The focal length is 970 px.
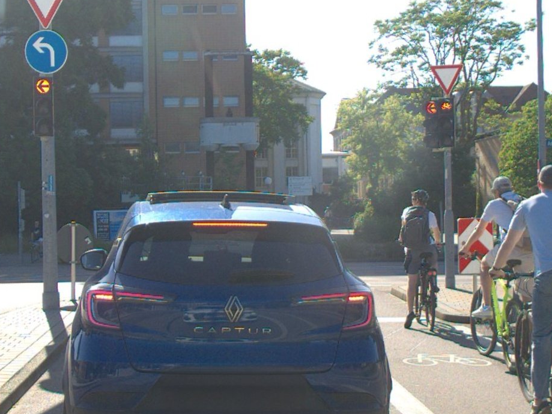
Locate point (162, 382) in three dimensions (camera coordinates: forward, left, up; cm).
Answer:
(483, 57, -84)

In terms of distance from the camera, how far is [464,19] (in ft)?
215

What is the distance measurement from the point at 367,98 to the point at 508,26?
16.5 metres

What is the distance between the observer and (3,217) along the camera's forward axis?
63.2 meters

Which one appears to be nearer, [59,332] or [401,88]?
[59,332]

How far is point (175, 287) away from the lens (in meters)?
4.88

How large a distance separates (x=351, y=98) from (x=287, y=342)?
74.8 meters

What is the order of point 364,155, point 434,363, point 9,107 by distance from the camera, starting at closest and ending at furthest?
point 434,363
point 9,107
point 364,155

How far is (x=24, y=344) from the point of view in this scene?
32.8 feet

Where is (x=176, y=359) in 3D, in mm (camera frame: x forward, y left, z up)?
(4793, 495, -720)

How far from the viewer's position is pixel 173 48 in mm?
79214

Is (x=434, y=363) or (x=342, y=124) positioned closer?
(x=434, y=363)

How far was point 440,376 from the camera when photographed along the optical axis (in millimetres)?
9125

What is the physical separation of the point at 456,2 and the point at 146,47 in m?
26.1

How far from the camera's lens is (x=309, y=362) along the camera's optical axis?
4.89 meters

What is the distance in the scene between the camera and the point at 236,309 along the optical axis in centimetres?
480

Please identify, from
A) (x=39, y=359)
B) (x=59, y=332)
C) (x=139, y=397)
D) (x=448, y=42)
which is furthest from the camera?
(x=448, y=42)

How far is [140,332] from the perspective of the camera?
4.85m

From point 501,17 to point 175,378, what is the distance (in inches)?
2689

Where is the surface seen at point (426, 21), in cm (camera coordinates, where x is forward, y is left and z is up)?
(7003, -1071, 1265)

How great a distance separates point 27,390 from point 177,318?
11.6 ft

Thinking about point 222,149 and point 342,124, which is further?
point 342,124

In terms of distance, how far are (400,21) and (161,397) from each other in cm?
6413
